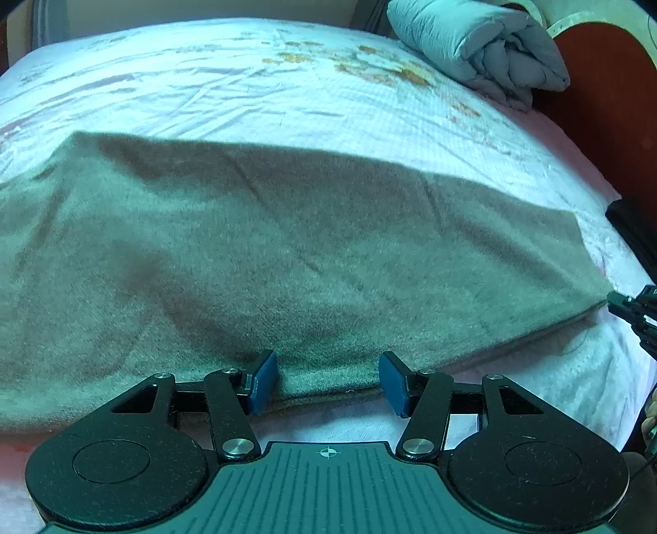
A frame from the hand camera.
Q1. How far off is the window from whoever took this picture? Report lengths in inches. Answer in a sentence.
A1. I can't answer that: there isn't a window in the photo.

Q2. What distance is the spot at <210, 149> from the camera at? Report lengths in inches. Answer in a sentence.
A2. I'd say 8.1 inches.

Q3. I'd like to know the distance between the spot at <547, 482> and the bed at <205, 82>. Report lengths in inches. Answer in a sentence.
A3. It comes to 19.0 inches.

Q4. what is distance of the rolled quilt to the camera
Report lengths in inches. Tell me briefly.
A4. 23.2 inches or so.

